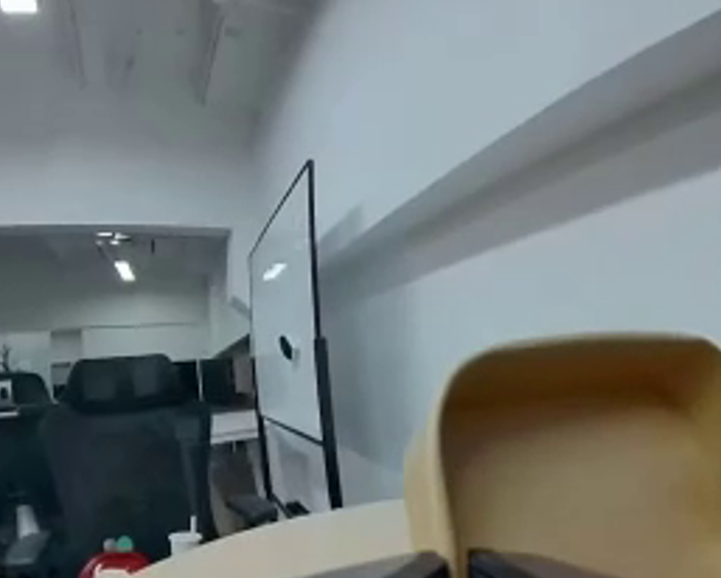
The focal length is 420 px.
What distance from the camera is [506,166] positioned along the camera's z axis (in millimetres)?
911

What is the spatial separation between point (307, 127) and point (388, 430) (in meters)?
1.46

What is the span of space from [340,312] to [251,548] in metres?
1.36

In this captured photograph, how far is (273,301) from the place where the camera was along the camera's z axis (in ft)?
5.83

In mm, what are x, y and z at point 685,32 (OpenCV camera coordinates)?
(423, -378, 440)

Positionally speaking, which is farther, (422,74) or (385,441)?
(385,441)

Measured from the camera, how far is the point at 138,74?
2.98 metres

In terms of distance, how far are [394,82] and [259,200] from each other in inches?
76.02

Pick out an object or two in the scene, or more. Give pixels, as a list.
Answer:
- thin tan wall (433, 498)

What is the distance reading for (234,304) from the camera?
313.1 cm

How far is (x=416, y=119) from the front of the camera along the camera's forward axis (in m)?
1.10

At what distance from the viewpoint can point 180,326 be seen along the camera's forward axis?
536.6 cm

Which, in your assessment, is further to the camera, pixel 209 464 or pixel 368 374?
pixel 368 374

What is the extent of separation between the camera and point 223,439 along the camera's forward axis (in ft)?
7.45

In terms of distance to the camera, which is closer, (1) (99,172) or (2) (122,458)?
(2) (122,458)

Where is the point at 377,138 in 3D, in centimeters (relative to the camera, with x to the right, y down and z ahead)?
(4.4, -47.3, 132.3)

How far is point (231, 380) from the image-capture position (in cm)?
410.9

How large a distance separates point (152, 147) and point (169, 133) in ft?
0.56
